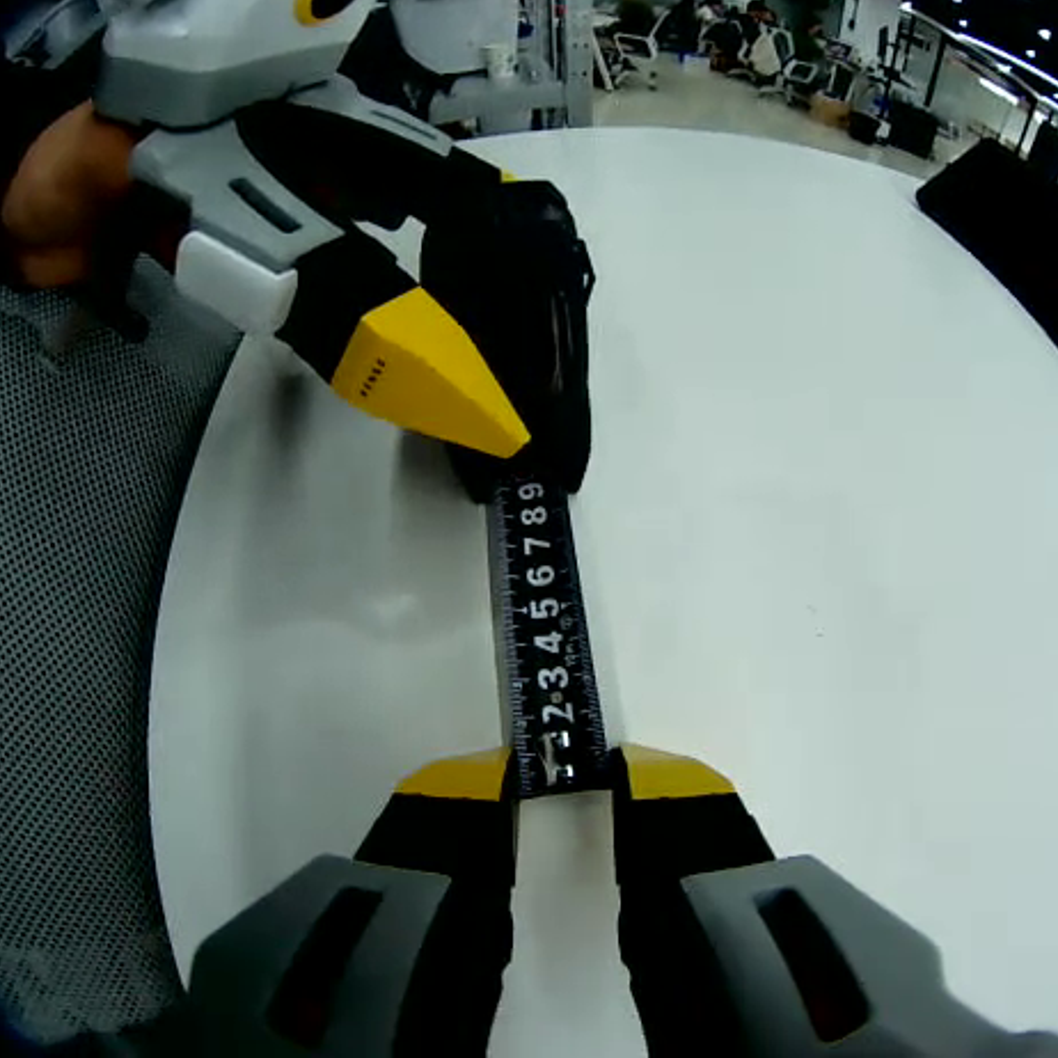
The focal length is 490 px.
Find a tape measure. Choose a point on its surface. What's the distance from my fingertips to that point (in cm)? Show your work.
Where the fingertips would meet: at (564, 745), depth ≈ 12.5 cm
Tape measure: at (548, 681), depth ≈ 12.2 cm
Forward = object depth − fingertip depth = 12.2 − 12.5 = -0.3 cm
Right of the fingertips ≈ -0.4 cm
Down from the fingertips ≈ -2.1 cm
Total distance = √(forward² + right² + down²) = √((-0.3)² + (-0.4)² + (-2.1)²) = 2.2 cm
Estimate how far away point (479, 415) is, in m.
0.114
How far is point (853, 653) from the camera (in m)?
0.131
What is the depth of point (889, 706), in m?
0.121
